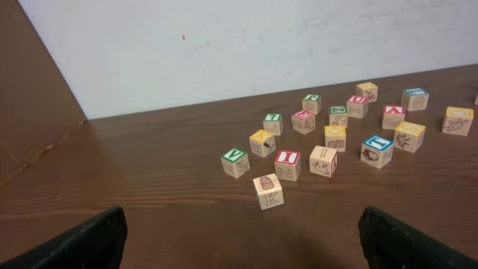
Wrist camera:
(1) If you had to point to where the block seen at x=377, y=145 is, would you point left or right of centre?
Solution: Right
(2) Suppose a light puff of air blows the block seen at x=377, y=145 slightly toward the camera's right. Do the block seen at x=377, y=145 and the tan cube seen at x=458, y=118 end up further apart or closer together?
Solution: Closer together
(3) Is the gripper's horizontal pixel coordinate smaller or larger than the tan cube seen at x=458, y=118's, when x is measured from the left edge of the camera image?
Solution: Smaller
